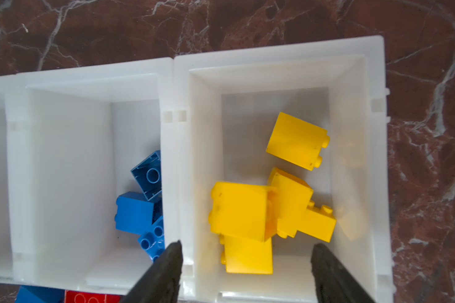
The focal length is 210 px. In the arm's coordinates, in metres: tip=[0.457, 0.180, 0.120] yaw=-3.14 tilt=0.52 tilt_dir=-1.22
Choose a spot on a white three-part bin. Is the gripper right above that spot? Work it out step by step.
White three-part bin: pixel (55, 133)
Spot straight below the gripper: (257, 210)
Gap right in the image ≈ -0.156 m
Gap up in the image ≈ 0.052 m
Image right, in the arm's axes = (cos(yaw), sin(yaw)) = (cos(-3.14), sin(-3.14)) = (-1.000, -0.002)
Image up, in the arm's axes = (-sin(yaw), cos(yaw)) = (0.002, -1.000)
Move = gap right × image right + gap up × image up = -0.156 × (-1.000, -0.002) + 0.052 × (0.002, -1.000) = (0.156, -0.052) m
Target = tip + move = (0.457, 0.180) + (0.156, -0.052) = (0.613, 0.128) m
Length of the move = √(0.156² + (-0.052)²) = 0.164 m
Lined up (within 0.02 m)? 0.164 ≥ 0.02, so no
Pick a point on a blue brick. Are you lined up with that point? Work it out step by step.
Blue brick: pixel (39, 302)
Spot straight below the gripper: (257, 210)
Gap right in the image ≈ -0.221 m
Gap up in the image ≈ -0.106 m
Image right, in the arm's axes = (cos(yaw), sin(yaw)) = (cos(-3.14), sin(-3.14)) = (-1.000, -0.002)
Image up, in the arm's axes = (-sin(yaw), cos(yaw)) = (0.002, -1.000)
Move = gap right × image right + gap up × image up = -0.221 × (-1.000, -0.002) + (-0.106) × (0.002, -1.000) = (0.221, 0.106) m
Target = tip + move = (0.457, 0.180) + (0.221, 0.106) = (0.678, 0.286) m
Length of the move = √(0.221² + 0.106²) = 0.245 m
Lined up (within 0.02 m)? 0.245 ≥ 0.02, so no
